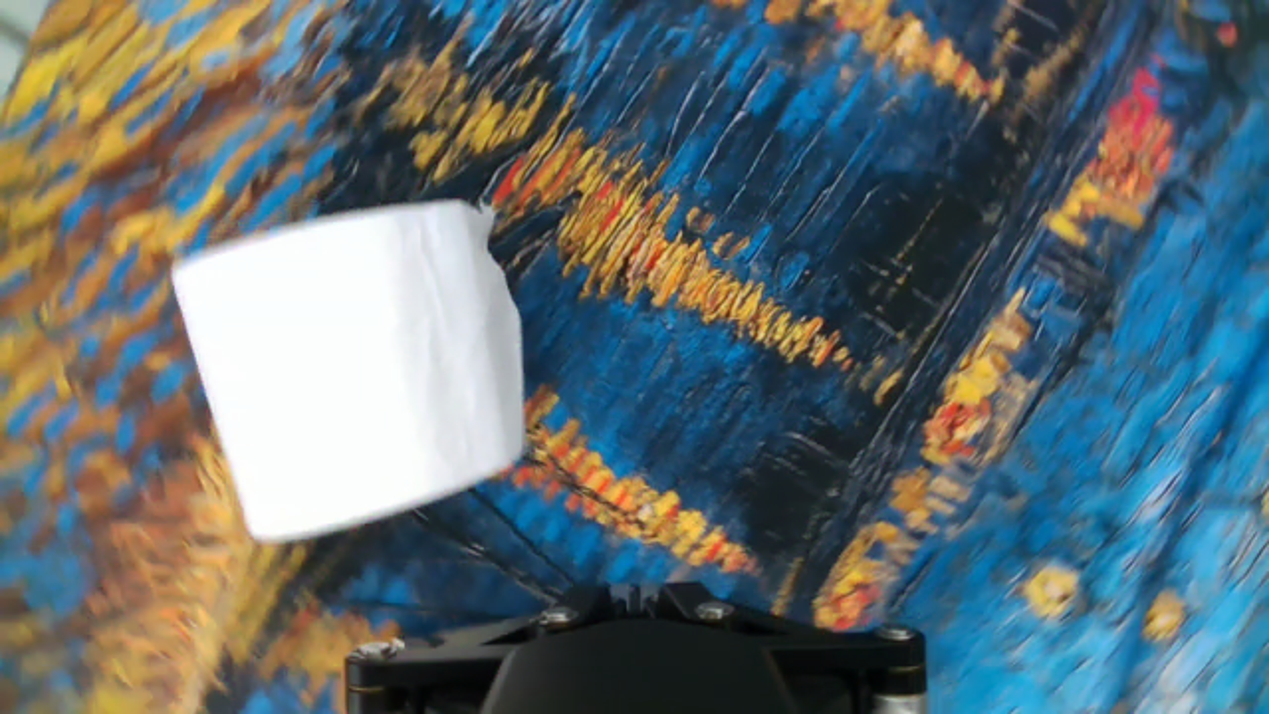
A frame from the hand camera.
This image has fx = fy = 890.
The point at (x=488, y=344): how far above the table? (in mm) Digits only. 69
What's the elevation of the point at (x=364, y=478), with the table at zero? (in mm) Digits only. 104
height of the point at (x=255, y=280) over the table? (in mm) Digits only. 103
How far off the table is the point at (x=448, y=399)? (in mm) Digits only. 89
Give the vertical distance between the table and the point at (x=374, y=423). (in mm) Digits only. 100
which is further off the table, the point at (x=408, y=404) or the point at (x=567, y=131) point at (x=408, y=404)
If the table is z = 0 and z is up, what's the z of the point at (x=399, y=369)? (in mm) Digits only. 96
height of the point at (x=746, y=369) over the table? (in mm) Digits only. 0
